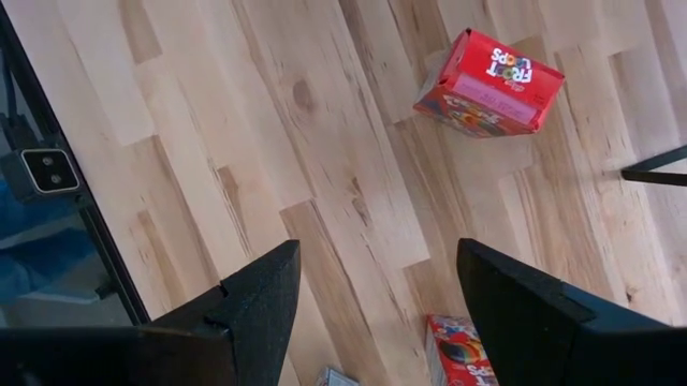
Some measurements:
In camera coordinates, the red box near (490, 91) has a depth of 221 mm.
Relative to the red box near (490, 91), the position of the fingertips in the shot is lower.
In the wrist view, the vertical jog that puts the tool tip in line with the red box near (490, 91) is 39 mm up.
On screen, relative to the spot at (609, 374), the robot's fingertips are higher.
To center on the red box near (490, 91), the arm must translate right.
